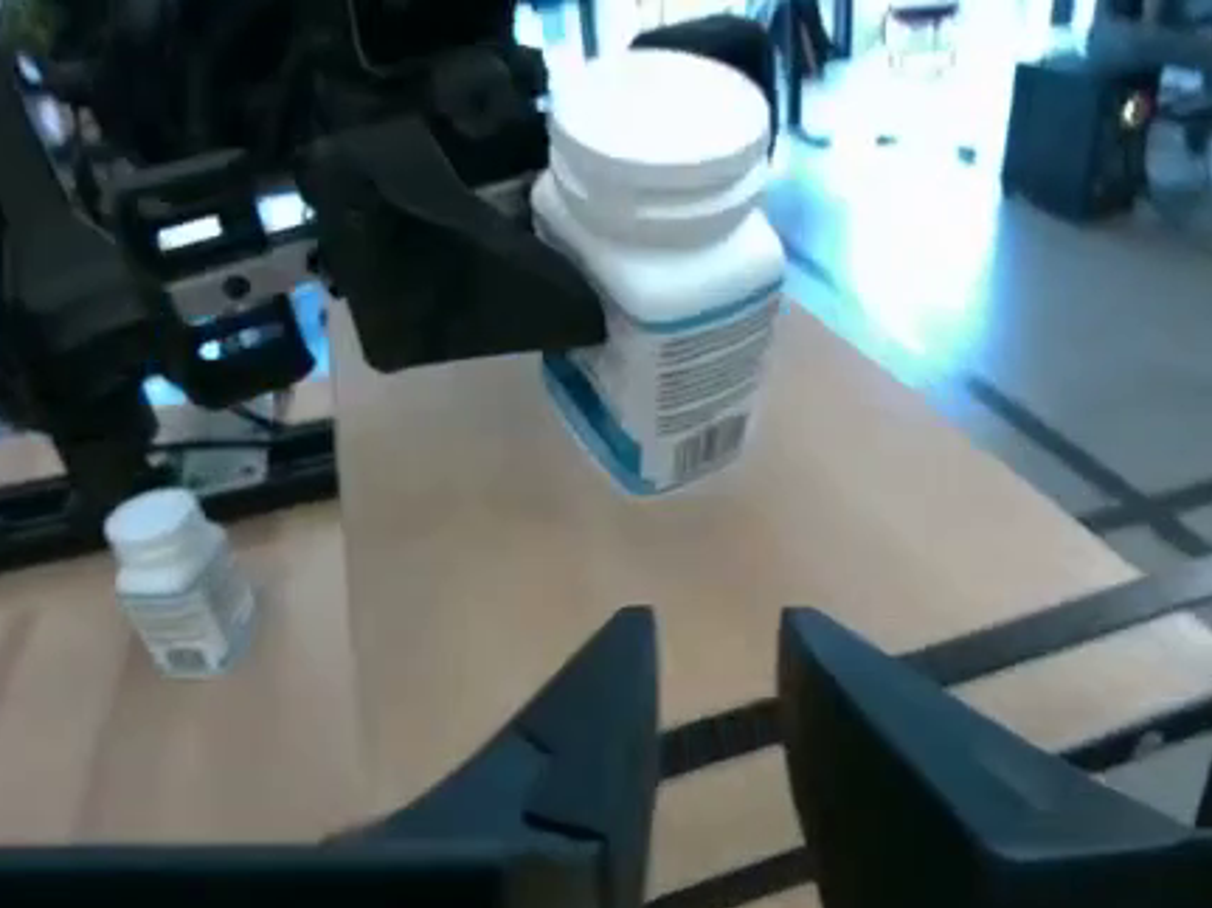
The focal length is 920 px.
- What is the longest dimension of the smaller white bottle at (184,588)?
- 3.6 inches.
